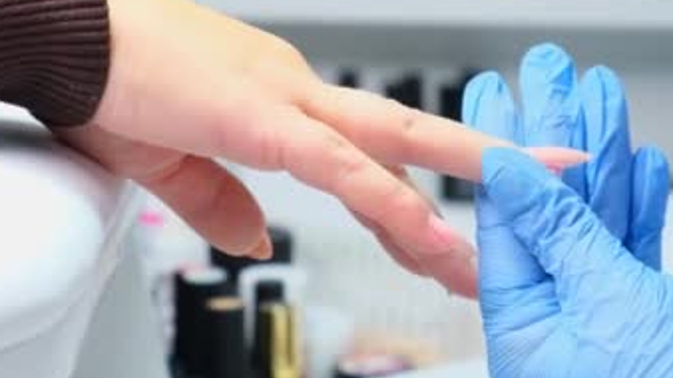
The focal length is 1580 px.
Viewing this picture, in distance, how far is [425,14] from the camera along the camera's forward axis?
1463 millimetres

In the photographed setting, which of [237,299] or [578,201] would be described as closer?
[578,201]

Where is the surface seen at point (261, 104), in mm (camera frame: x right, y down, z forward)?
(-26, -29, 540)

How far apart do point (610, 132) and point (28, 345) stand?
0.30 meters

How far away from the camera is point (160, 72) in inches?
20.7

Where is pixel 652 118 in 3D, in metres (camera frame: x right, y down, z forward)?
(0.32, -0.07, 1.63)

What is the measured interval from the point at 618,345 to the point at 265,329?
44cm

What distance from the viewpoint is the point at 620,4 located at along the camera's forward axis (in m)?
1.47

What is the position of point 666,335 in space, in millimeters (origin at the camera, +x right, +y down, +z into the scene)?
(122, 54, 588)

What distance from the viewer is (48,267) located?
1.33 ft

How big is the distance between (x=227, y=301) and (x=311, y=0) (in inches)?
21.1

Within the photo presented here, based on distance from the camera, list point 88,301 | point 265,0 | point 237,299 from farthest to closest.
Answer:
point 265,0 → point 237,299 → point 88,301

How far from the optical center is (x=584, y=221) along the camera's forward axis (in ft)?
1.95

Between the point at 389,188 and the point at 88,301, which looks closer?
the point at 88,301

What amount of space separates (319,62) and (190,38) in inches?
41.0

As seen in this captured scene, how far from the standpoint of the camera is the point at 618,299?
589 millimetres

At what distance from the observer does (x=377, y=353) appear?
1083 mm

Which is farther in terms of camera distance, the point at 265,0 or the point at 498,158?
the point at 265,0

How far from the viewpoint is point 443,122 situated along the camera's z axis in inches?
23.0

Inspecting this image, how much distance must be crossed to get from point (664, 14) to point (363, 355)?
0.57 metres

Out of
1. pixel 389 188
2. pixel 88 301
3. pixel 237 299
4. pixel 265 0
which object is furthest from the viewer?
pixel 265 0

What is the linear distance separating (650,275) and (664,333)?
2cm

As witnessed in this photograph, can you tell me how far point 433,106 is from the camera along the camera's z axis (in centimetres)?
155
